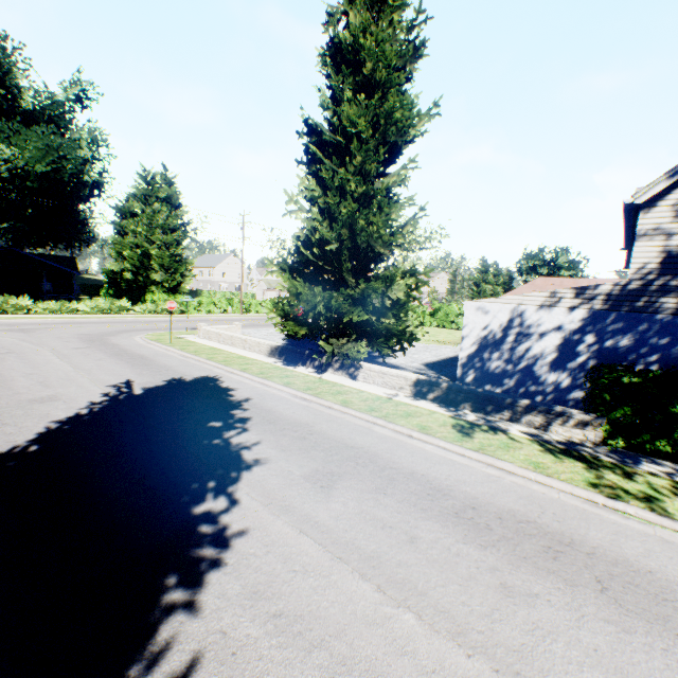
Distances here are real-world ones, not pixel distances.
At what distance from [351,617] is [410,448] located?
4.56m

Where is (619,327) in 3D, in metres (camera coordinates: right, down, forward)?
(9.03, -0.36, 10.92)

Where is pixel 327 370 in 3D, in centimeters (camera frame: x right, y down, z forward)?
(-47, 133, 1440)

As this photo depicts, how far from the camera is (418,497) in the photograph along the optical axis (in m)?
6.02

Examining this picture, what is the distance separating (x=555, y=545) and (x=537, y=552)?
415 millimetres

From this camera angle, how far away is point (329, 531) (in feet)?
16.4

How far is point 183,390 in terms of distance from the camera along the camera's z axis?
11.1 metres

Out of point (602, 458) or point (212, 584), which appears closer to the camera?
point (212, 584)

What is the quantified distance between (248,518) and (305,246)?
457 inches

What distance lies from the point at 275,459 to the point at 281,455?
211 mm

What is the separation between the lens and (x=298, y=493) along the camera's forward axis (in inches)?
232

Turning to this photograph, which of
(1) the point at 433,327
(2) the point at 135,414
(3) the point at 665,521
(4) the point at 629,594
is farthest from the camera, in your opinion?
(1) the point at 433,327

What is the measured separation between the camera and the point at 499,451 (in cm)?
786

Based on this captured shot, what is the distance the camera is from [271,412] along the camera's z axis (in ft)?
31.6

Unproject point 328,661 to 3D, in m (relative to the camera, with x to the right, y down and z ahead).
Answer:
(-0.10, 3.09, 3.24)

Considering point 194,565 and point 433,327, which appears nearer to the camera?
point 194,565

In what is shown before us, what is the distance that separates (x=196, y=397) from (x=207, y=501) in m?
5.48

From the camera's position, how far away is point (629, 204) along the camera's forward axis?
10.4 m

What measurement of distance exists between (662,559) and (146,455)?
8.82 meters

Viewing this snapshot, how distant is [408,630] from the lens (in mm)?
3596

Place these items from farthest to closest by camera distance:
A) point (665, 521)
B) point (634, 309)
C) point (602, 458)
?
point (634, 309) > point (602, 458) > point (665, 521)

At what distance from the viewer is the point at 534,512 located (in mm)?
5832

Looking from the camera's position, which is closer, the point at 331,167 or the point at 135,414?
the point at 135,414
